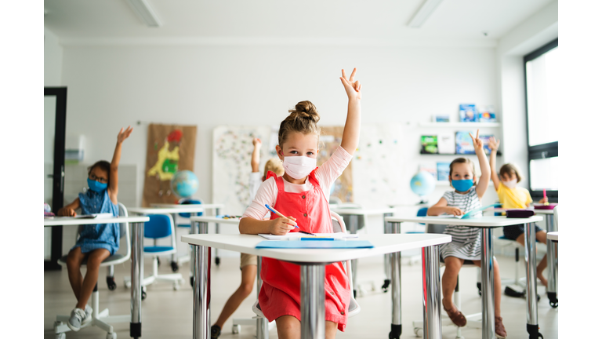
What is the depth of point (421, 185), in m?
4.455
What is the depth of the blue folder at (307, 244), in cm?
93.4
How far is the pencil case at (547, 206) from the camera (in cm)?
290.4
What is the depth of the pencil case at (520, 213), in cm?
193.9
